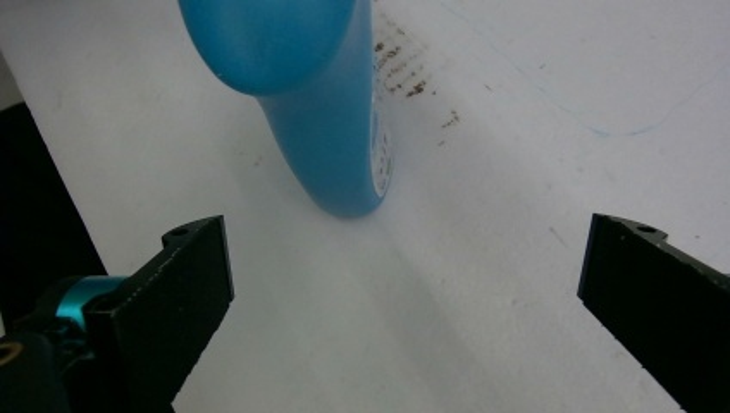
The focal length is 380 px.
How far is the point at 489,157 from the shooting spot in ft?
0.791

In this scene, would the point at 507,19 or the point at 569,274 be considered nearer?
the point at 569,274

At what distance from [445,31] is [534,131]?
0.322ft

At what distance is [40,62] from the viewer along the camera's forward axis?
306mm

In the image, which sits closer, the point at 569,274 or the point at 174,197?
the point at 569,274

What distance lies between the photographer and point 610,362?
201 millimetres

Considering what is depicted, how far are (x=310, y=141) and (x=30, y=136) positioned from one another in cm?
35.1

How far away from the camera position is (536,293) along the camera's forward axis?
215mm

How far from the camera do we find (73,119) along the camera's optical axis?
0.285m

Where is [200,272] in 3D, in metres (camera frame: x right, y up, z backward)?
(-0.038, -0.015, -0.086)

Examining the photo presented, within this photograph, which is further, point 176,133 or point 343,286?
point 176,133

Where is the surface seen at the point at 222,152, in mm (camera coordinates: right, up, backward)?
(-100, 38, -263)

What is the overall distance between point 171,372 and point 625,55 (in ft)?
1.015

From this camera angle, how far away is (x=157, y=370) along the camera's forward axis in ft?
0.224

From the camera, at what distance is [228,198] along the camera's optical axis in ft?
0.829

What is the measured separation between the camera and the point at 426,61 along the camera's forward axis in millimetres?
266

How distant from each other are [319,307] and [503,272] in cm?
11.1

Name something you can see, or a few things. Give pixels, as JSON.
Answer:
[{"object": "blue bottle", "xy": [322, 104]}]
